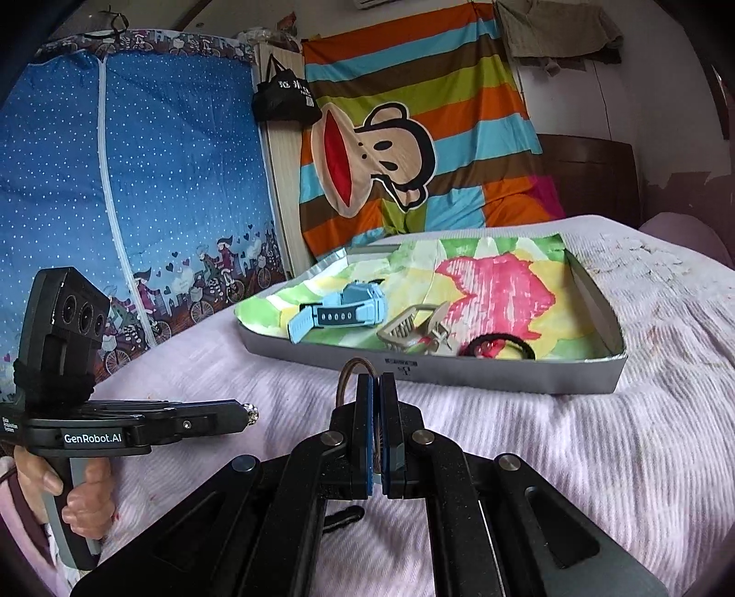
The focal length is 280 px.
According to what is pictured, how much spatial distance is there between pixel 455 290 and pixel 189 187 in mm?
975

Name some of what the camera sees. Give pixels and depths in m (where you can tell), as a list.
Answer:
- sparkling bead (250,412): 0.153 m
- blue dotted wardrobe cover (137,183)
- black hair tie (500,345)
- striped cartoon blanket (413,137): 1.315 m

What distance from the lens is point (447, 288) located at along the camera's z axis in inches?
13.18

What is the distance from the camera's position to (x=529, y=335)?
22.2 centimetres

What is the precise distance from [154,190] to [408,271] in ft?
2.917

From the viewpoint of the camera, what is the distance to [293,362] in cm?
24.7

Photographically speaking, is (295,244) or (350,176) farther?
(295,244)

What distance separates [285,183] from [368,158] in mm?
451

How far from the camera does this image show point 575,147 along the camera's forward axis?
3.391ft

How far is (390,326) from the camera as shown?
8.83 inches

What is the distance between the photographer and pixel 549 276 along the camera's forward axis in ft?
0.953

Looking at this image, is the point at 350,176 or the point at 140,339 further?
the point at 350,176

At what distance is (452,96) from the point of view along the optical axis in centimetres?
117.2

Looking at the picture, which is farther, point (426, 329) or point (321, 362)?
point (321, 362)

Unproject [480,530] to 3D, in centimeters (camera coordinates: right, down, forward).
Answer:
(2.4, 4.7, 4.3)

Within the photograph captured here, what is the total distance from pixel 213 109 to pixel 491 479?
1.307 metres

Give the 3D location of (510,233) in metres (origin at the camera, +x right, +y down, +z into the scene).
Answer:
(0.235, -0.127, 0.418)

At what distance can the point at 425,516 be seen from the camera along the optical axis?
113 mm
